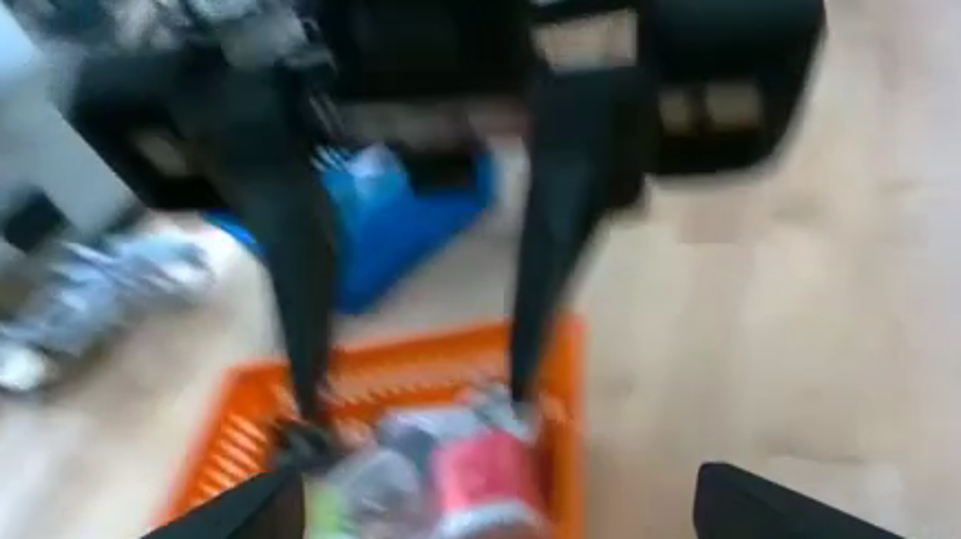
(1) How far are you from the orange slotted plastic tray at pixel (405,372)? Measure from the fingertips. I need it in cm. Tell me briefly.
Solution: Approximately 17.2 centimetres.
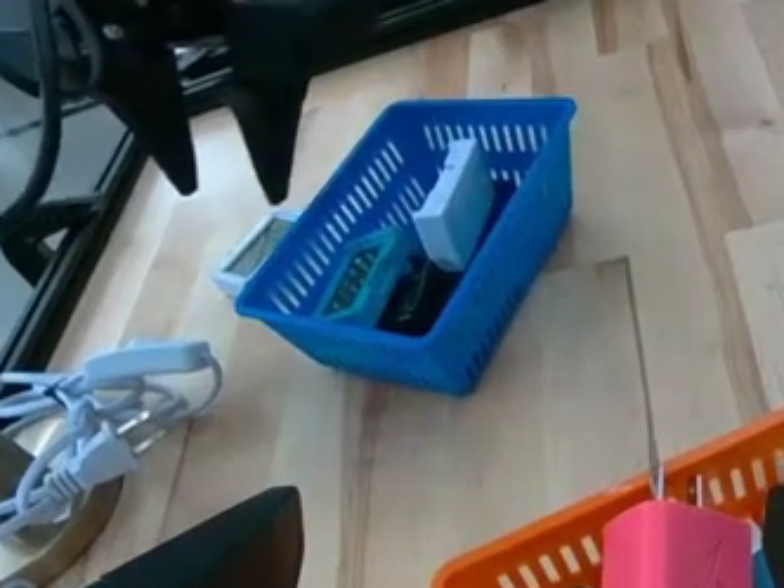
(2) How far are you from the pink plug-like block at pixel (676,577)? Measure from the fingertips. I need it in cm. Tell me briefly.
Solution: Approximately 9.2 centimetres.
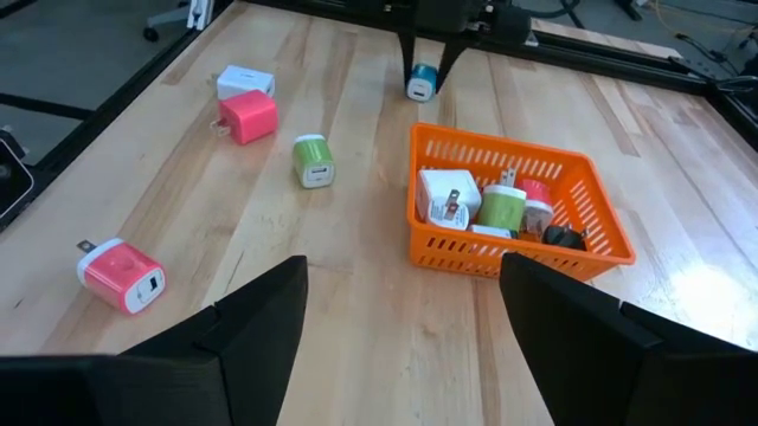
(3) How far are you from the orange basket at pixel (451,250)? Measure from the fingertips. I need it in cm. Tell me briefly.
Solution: Approximately 15.8 centimetres.
